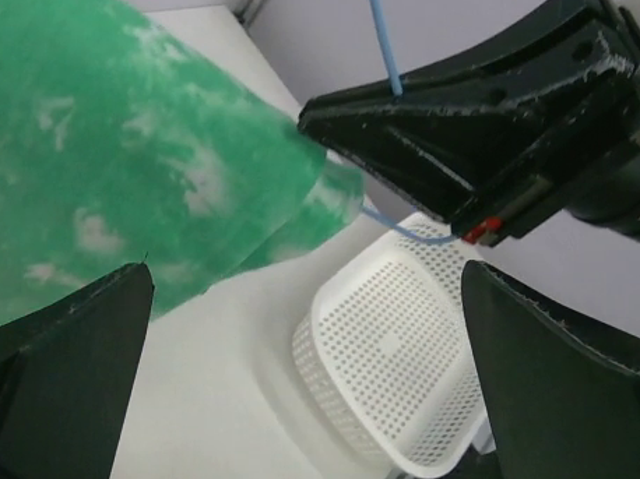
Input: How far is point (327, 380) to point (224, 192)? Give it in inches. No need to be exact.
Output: 16
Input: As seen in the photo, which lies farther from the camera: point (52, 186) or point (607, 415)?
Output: point (52, 186)
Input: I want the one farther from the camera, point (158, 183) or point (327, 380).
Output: point (327, 380)
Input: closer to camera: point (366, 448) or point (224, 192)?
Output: point (224, 192)
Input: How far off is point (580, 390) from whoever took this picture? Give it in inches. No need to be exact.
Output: 3
